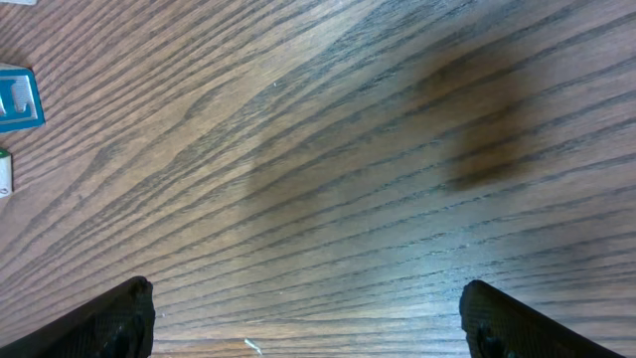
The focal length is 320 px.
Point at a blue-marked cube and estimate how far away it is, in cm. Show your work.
Location: (21, 105)
Edges: (22, 68), (22, 128)
Apparent size = 128 - 68 = 60 px
Actual size: about 3.0 cm
Distance = focal length * actual size / apparent size = 320 * 3.0 / 60 = 16.0 cm
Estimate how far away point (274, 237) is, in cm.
15.4
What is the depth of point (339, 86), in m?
0.118
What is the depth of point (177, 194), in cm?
16.4
